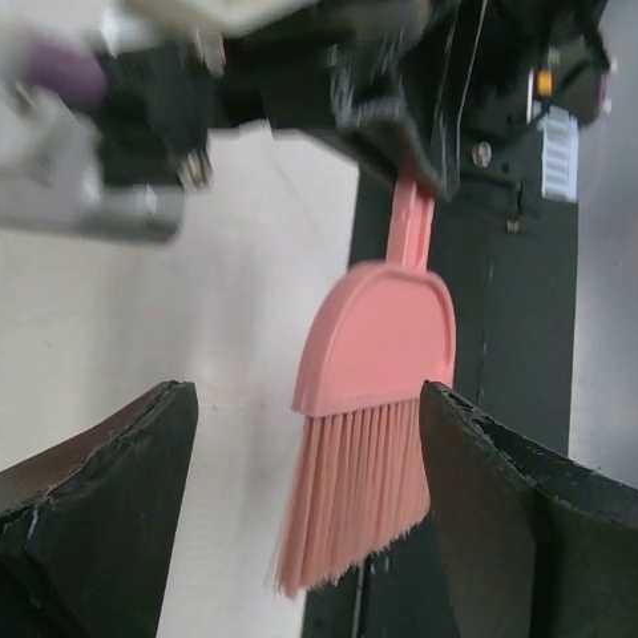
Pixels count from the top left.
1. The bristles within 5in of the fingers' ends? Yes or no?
Yes.
